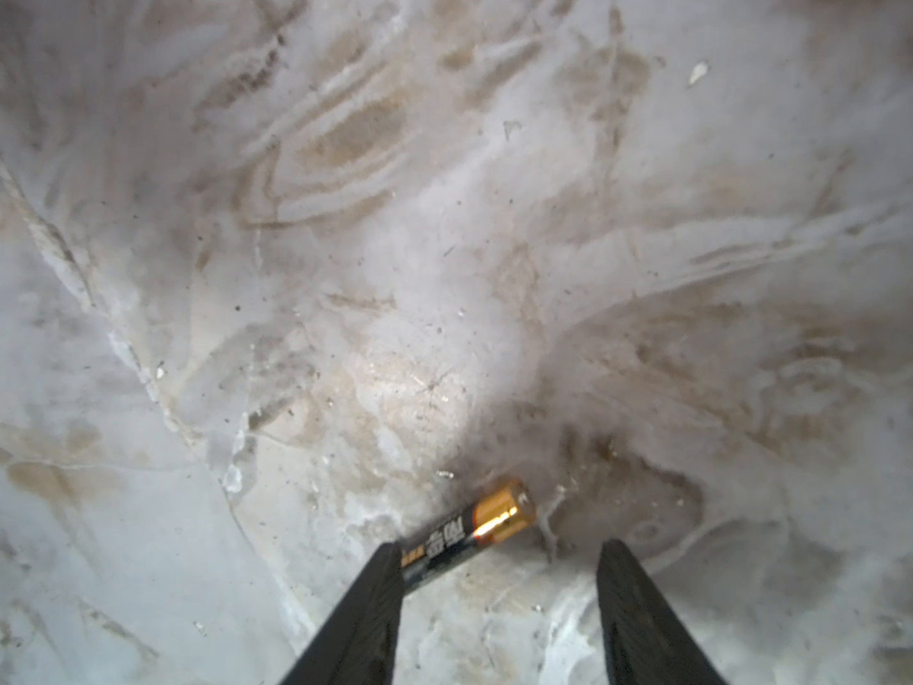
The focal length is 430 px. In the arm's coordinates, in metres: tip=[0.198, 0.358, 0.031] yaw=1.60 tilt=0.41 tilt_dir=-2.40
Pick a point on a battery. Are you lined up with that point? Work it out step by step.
Battery: at (468, 532)
Where the gripper would land: (504, 544)
Offset right in the picture: about -0.009 m
Offset up in the picture: about 0.001 m
Picture right, in the arm's axes = (cos(yaw), sin(yaw)) = (cos(1.60), sin(1.60)) = (-0.029, 1.000)
Picture up, in the arm's axes = (-sin(yaw), cos(yaw)) = (-1.000, -0.029)
Move = offset right * picture right + offset up * picture up = -0.009 * (-0.029, 1.000) + 0.001 * (-1.000, -0.029) = (-0.001, -0.009) m
Target = tip + move = (0.198, 0.358) + (-0.001, -0.009) = (0.197, 0.349) m
Length of the move = sqrt((-0.001)^2 + (-0.009)^2) = 0.009 m
Lined up (within 0.02 m)? 0.009 < 0.02, so yes
